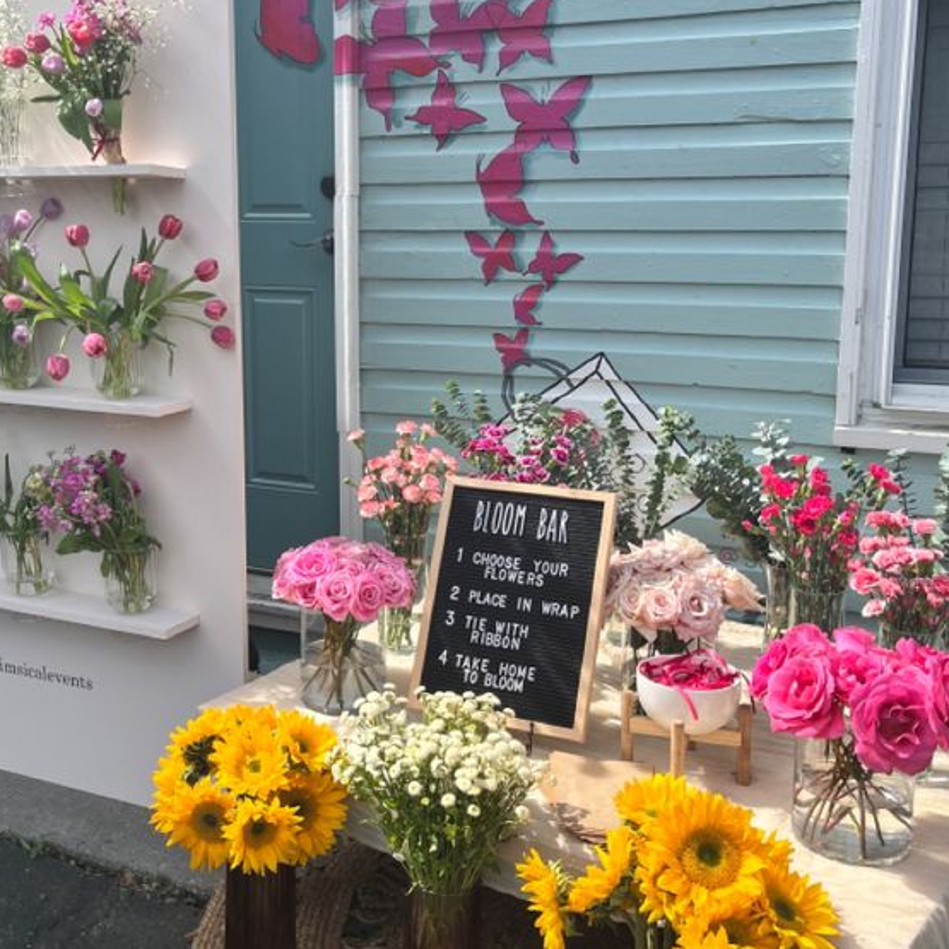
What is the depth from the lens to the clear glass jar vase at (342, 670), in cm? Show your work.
Edges: (320, 614), (320, 714)
Real size across the line of sight ≈ 20.4 cm
Apparent size = 714 - 614 = 100 px
Focal length ≈ 1290 px
Distance = focal length × real size / apparent size = 1290 × 20.4 / 100 = 263.2 cm
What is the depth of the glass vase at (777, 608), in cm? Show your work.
Edges: (778, 562), (777, 638)
Real size across the line of sight ≈ 15.3 cm
Apparent size = √((778 - 777)² + (638 - 562)²) = 76 px
Distance = focal length × real size / apparent size = 1290 × 15.3 / 76 = 259.7 cm
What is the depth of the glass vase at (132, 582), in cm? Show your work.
Edges: (128, 551), (128, 615)
Real size across the line of sight ≈ 15.3 cm
Apparent size = 615 - 551 = 64 px
Distance = focal length × real size / apparent size = 1290 × 15.3 / 64 = 308.4 cm
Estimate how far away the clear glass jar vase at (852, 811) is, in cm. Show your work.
Edges: (841, 739), (841, 862)
Real size across the line of sight ≈ 19.4 cm
Apparent size = 862 - 739 = 123 px
Distance = focal length × real size / apparent size = 1290 × 19.4 / 123 = 203.5 cm
